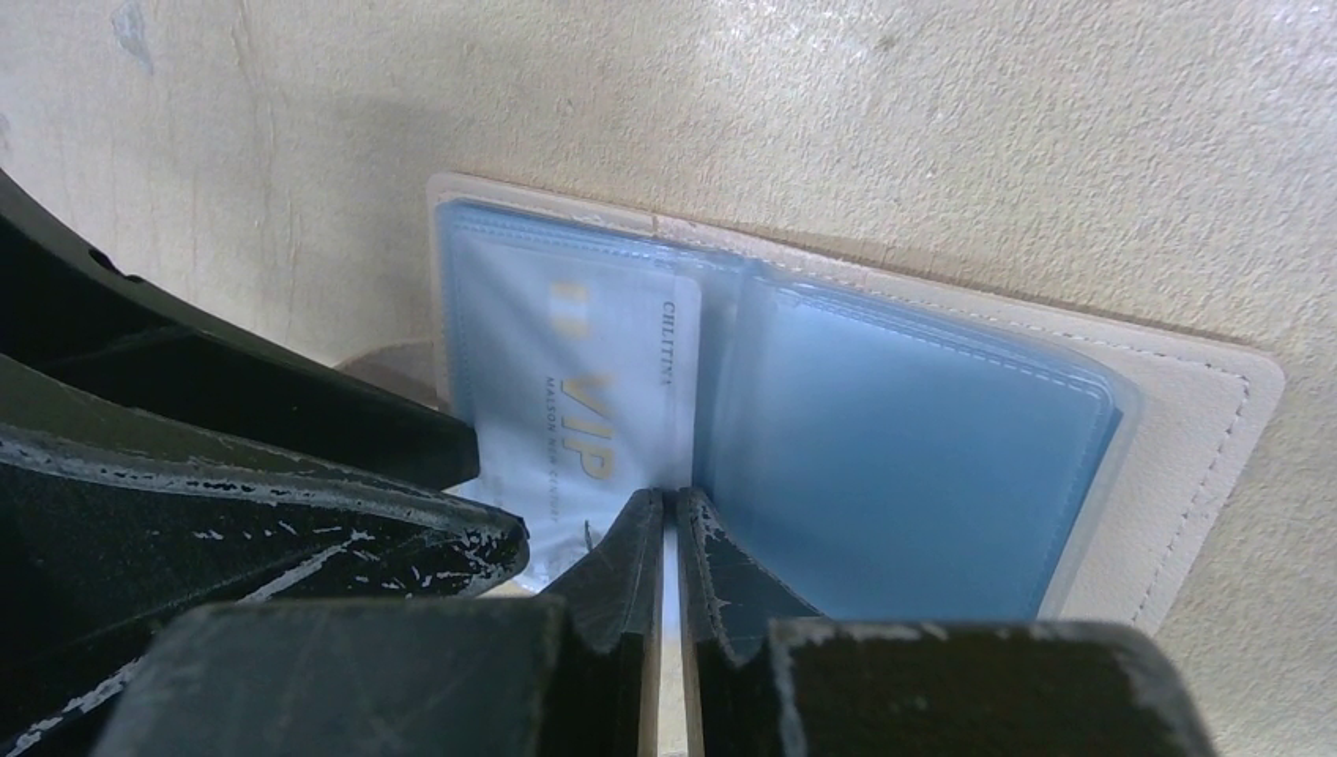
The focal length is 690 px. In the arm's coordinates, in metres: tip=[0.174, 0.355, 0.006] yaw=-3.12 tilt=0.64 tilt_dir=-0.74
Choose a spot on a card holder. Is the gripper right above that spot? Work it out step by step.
Card holder: at (888, 434)
Spot straight below the gripper: (692, 489)
Gap right in the picture ≈ 0.043 m
Gap up in the picture ≈ 0.028 m
Picture right, in the arm's axes = (cos(yaw), sin(yaw)) = (cos(-3.12), sin(-3.12)) = (-1.000, -0.022)
Picture up, in the arm's axes = (-sin(yaw), cos(yaw)) = (0.022, -1.000)
Move = gap right × picture right + gap up × picture up = 0.043 × (-1.000, -0.022) + 0.028 × (0.022, -1.000) = (-0.042, -0.029) m
Target = tip + move = (0.174, 0.355) + (-0.042, -0.029) = (0.132, 0.326) m
Length of the move = √((-0.042)² + (-0.029)²) = 0.051 m
Lined up (within 0.02 m)? 0.051 ≥ 0.02, so no
